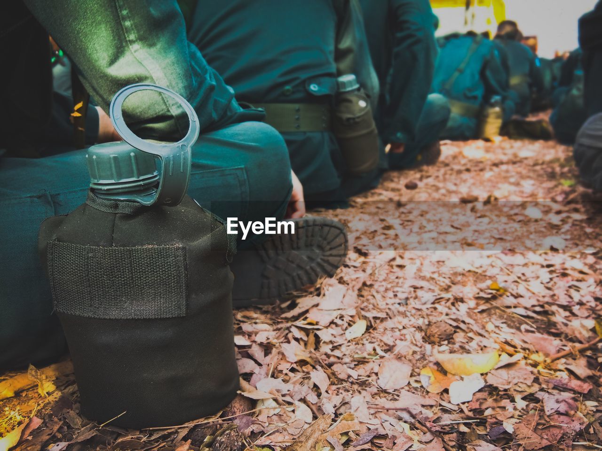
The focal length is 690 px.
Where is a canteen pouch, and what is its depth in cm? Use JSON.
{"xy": [144, 284], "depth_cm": 42.4}
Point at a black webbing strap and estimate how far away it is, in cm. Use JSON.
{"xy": [118, 280], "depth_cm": 42.2}
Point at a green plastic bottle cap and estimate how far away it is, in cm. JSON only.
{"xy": [140, 156], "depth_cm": 42.1}
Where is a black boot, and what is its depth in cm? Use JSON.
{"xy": [289, 261], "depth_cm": 65.1}
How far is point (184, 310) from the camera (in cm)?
42.9
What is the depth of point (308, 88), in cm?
85.1
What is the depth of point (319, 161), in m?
0.91
